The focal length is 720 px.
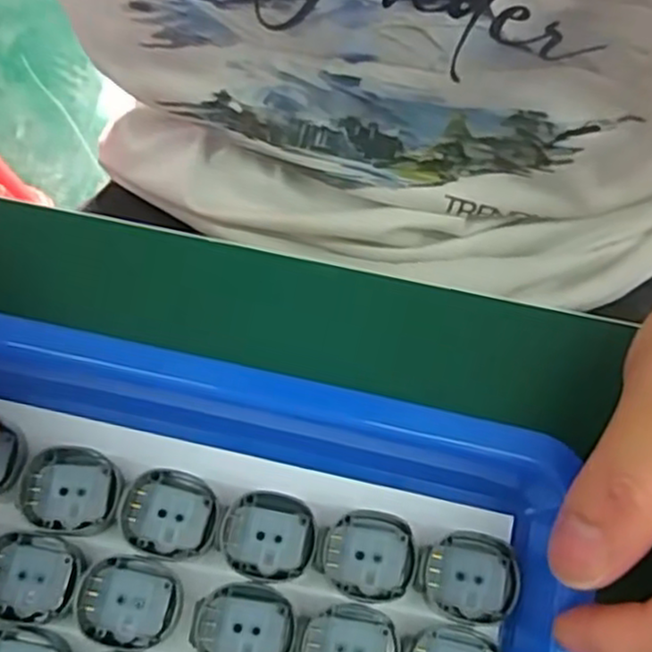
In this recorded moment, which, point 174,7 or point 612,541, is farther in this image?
point 174,7

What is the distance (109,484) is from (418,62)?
0.626ft

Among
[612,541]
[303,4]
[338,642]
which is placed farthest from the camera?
[303,4]

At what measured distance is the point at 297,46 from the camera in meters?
0.290

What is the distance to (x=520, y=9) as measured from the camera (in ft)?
0.804

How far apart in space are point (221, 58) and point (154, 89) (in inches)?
1.53

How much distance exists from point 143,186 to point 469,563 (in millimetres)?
268

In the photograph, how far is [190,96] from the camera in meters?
0.325

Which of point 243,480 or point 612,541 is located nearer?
point 612,541

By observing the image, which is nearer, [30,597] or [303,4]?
[30,597]

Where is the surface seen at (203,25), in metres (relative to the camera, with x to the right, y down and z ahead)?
(-0.049, -0.117, 0.293)

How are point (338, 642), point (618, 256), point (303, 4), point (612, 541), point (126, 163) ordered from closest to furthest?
point (612, 541)
point (338, 642)
point (303, 4)
point (618, 256)
point (126, 163)

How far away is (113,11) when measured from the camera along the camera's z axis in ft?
0.955

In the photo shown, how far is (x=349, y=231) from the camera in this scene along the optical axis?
13.89 inches

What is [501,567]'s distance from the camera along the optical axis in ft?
0.663

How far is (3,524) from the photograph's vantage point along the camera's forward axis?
0.205 meters

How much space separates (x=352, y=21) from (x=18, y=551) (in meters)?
0.214

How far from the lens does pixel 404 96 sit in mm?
297

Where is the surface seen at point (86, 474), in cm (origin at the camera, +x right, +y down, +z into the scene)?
(-7.1, 4.5, 21.0)

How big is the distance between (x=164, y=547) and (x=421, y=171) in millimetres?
203

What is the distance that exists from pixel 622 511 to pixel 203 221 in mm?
266

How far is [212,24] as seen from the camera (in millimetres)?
292

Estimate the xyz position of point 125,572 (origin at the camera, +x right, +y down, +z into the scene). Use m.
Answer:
(-0.057, 0.071, 0.200)
